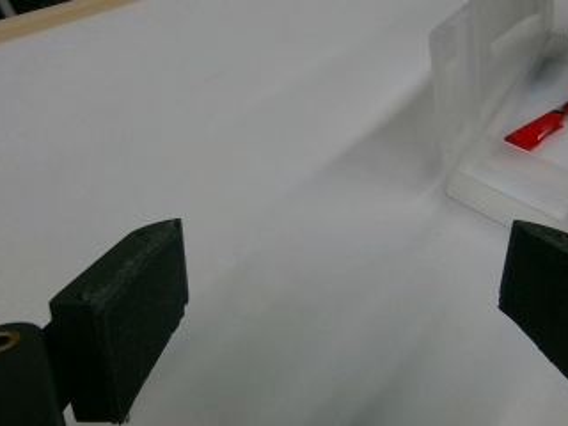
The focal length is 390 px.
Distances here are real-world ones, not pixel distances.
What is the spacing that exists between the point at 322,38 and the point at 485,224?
22.0 centimetres

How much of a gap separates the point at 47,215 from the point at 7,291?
45mm

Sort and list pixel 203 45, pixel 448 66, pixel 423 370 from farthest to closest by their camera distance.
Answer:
pixel 203 45, pixel 448 66, pixel 423 370

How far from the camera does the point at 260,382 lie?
158 mm

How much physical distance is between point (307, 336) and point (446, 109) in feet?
0.436

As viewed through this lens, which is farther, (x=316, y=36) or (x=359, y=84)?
(x=316, y=36)

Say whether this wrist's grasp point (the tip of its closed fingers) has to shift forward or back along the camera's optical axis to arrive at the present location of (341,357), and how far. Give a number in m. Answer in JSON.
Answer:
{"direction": "forward", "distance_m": 0.050}

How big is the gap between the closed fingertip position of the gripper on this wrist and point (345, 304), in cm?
7.5

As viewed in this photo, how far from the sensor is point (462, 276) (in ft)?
0.608

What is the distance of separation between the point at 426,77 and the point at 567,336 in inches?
10.36

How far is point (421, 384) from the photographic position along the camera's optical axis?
0.507 feet

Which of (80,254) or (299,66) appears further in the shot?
(299,66)

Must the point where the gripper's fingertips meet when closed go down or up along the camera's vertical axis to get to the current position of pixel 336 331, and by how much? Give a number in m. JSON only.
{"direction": "down", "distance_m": 0.045}

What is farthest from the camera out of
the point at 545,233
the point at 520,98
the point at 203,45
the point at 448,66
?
the point at 203,45

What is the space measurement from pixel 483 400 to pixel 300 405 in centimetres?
7.4

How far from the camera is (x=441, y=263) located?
0.624 feet

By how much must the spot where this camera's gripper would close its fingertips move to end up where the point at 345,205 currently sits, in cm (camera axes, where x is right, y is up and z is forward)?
(1.7, 1.2, 10.3)

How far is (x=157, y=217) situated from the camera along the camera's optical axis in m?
0.213

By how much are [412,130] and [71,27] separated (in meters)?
0.305

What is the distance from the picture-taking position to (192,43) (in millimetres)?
329

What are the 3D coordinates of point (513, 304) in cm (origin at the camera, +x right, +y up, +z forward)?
(5.7, -2.3, 9.1)

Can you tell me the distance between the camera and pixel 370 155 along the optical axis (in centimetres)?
24.0

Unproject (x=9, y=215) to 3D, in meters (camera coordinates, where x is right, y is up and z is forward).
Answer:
(-0.147, -0.001, 0.216)

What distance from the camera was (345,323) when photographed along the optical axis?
172 millimetres

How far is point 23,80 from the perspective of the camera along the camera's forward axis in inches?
11.68

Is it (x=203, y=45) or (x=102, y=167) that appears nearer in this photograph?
(x=102, y=167)

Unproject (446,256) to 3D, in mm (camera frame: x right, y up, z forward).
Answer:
(84, -22, 193)
